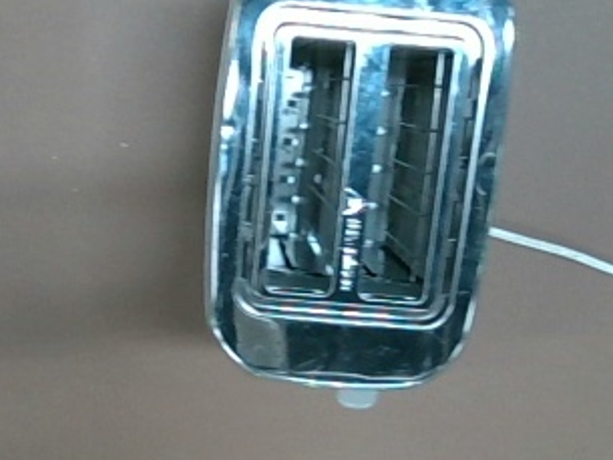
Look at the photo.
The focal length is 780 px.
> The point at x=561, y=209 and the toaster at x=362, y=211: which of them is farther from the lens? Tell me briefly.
Probably the point at x=561, y=209.
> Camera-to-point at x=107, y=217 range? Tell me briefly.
23.3 inches, roughly.
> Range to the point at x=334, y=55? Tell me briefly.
It's 17.8 inches away.
